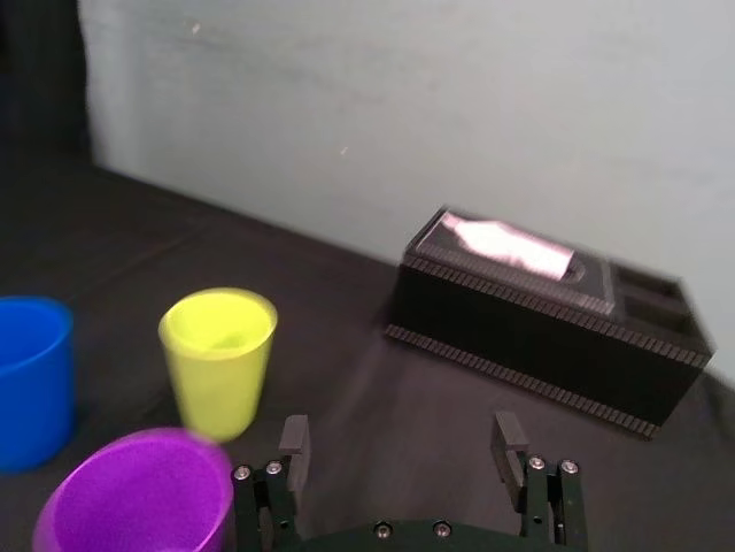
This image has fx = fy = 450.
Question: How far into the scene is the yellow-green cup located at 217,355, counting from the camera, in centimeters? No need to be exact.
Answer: I'd say 25 centimeters.

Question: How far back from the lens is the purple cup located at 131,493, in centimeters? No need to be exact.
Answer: Depth: 20 centimeters.

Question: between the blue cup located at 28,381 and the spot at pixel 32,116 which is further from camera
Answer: the spot at pixel 32,116

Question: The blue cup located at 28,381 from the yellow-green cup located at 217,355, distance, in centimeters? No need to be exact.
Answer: Around 9 centimeters, point to point.

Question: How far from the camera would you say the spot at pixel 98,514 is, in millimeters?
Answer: The spot at pixel 98,514 sits about 190 millimeters away.

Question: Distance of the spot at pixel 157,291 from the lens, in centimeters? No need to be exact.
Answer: I'd estimate 42 centimeters.

